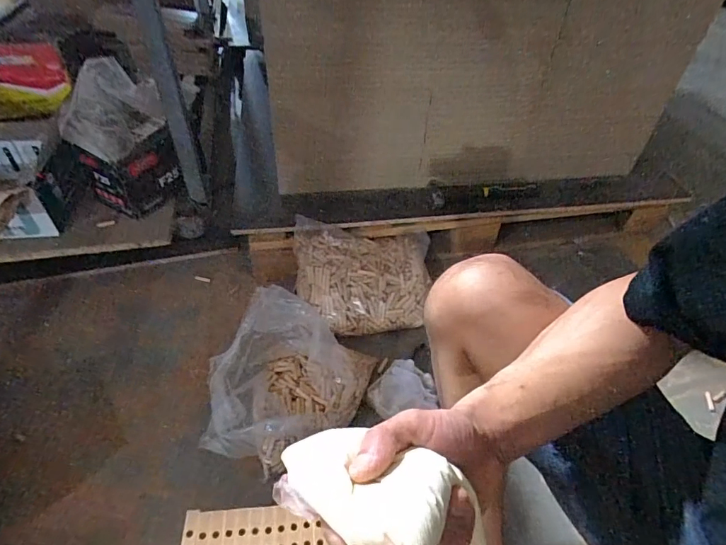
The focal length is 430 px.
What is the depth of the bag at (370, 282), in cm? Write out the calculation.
Edges: (296, 276), (430, 277)
Physical span ≈ 30.1 cm
Span in pixels = √((430 − 296)² + (277 − 276)²) = 134 px
Distance from the camera = focal length × physical span / span in pixels = 430 × 30.1 / 134 = 96.6 cm
